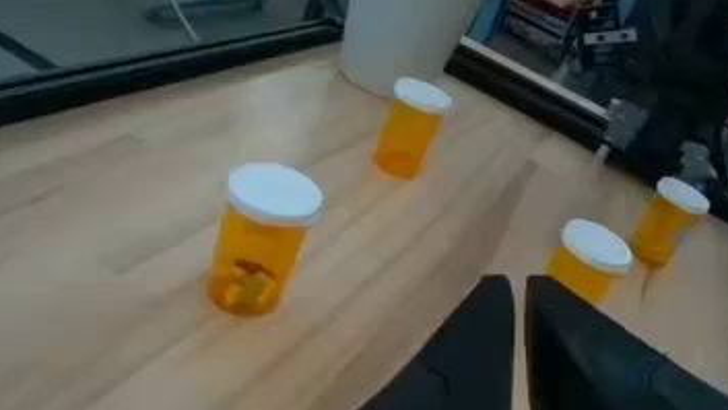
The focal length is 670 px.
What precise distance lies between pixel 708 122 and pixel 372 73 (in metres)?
0.360

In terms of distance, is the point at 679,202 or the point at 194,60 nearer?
the point at 679,202

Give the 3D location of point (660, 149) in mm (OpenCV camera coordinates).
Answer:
(325, -61, 693)

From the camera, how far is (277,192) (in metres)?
0.332

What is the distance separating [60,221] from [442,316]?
8.32 inches

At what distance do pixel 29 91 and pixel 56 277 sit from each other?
150 millimetres

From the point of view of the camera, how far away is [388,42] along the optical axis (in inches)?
24.54

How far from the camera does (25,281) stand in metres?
0.329

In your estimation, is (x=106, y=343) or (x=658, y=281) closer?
(x=106, y=343)

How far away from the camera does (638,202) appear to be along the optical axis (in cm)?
64.0

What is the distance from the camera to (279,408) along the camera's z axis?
1.012ft

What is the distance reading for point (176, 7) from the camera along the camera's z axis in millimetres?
2849

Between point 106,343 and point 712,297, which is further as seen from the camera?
point 712,297

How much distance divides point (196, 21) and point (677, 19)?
281.2 cm

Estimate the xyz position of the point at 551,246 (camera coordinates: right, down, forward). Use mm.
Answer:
(147, 32, 509)

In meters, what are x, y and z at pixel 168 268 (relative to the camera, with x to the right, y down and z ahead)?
(-0.099, 0.033, 0.363)

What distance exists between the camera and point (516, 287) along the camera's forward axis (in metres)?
0.445

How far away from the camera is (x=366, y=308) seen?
1.262ft

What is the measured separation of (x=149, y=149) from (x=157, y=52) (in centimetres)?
11.3

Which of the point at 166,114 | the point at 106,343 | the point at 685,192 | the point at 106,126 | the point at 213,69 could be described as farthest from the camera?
the point at 213,69

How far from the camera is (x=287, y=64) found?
0.641 metres

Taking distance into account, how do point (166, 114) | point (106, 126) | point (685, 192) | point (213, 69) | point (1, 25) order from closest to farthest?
1. point (106, 126)
2. point (166, 114)
3. point (685, 192)
4. point (213, 69)
5. point (1, 25)

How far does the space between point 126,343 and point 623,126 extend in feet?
1.926
